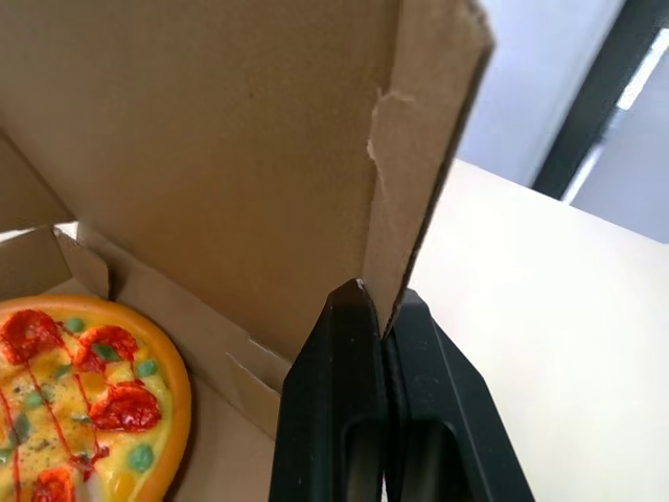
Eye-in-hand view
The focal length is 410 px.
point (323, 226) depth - 10.1 centimetres
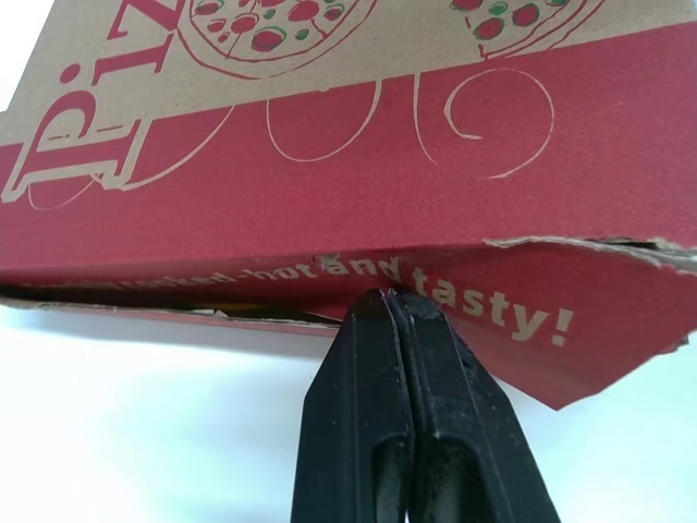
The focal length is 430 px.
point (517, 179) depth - 8.0 centimetres
